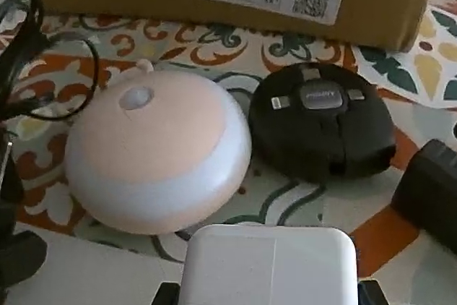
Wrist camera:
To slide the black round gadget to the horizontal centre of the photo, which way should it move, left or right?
left
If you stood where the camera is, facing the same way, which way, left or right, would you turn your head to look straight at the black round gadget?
right
